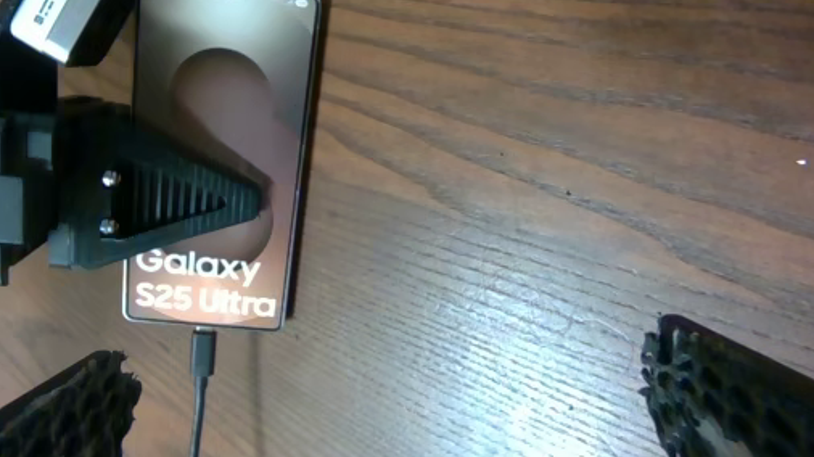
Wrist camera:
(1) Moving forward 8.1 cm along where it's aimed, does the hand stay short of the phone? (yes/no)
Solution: Yes.
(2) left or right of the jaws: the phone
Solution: Left.
